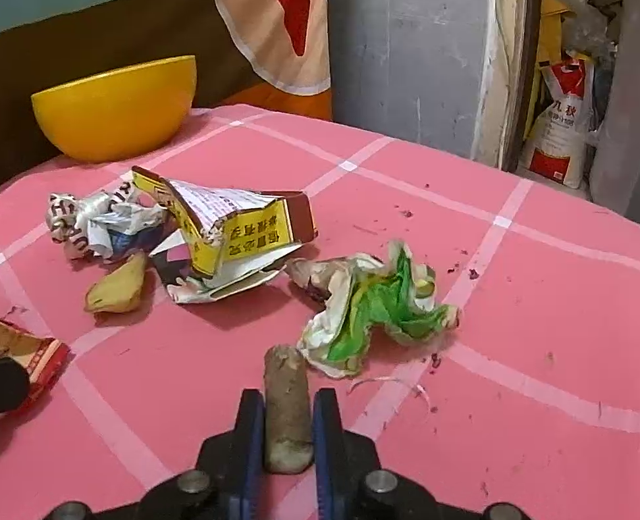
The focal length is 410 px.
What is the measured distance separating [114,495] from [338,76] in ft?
2.306

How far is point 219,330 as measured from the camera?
151 mm

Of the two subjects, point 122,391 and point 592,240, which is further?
point 592,240

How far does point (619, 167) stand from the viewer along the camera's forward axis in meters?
0.886

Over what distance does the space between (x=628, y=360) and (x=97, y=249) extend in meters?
0.234

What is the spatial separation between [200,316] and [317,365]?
5.5 centimetres

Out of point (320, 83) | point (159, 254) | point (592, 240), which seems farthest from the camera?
point (320, 83)

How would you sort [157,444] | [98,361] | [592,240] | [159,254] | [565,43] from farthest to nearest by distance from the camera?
[565,43] > [592,240] > [159,254] > [98,361] > [157,444]

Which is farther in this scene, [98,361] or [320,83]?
[320,83]

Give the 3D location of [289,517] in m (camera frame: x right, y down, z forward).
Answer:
(-0.007, 0.068, 0.092)

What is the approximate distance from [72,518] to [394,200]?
215mm

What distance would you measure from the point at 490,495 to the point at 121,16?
417 millimetres

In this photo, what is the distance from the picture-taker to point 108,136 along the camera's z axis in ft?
0.820

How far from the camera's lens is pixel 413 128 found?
0.660m

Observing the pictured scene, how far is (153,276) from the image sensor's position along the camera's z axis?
175mm

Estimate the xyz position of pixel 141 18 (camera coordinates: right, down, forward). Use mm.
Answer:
(-161, -236, 306)

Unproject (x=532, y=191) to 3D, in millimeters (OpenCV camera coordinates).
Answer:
(142, -49, 242)

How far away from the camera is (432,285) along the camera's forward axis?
13.9cm

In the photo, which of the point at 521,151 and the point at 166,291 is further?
the point at 521,151

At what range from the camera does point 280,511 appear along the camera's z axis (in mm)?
93

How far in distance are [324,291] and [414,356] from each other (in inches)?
1.61

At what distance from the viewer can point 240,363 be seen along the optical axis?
5.42 inches

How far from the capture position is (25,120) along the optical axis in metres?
0.260
